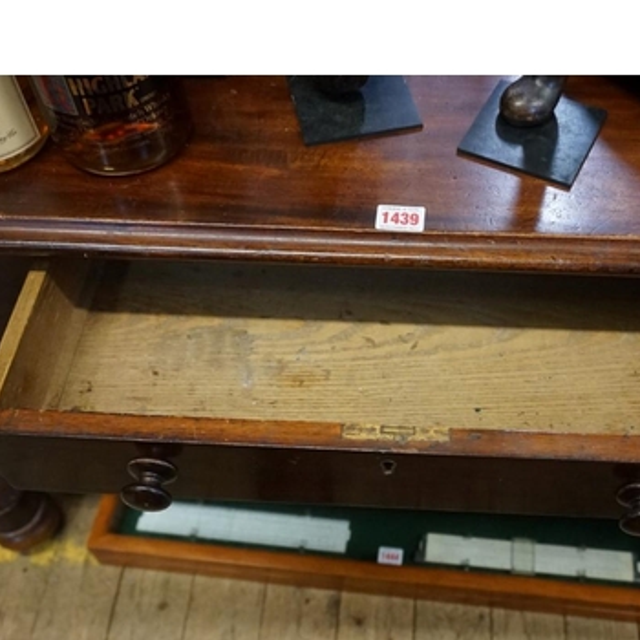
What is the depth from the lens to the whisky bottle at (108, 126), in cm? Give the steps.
Opposite edges: (47, 121), (185, 121)
True size across the view ≈ 10.5 cm
Size in pixels = 185 − 47 = 138 px
Focal length ≈ 830 px
Distance from the camera = focal length × true size / size in pixels = 830 × 10.5 / 138 = 63.2 cm
